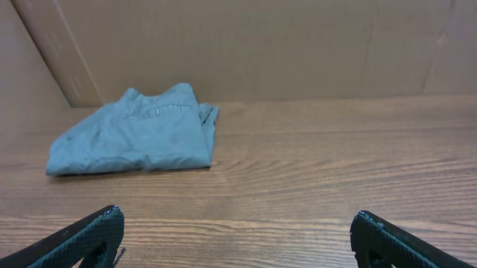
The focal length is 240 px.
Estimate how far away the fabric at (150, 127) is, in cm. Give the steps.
Real span: about 27.6 cm
Endpoints: (66, 132), (213, 124)
Span in pixels = sqrt((213 - 66)^2 + (132 - 124)^2) = 147 px
Depth = focal length * real span / span in pixels = 240 * 27.6 / 147 = 45.1 cm
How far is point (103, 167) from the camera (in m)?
0.38
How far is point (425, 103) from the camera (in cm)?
53.7
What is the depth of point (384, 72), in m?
0.55
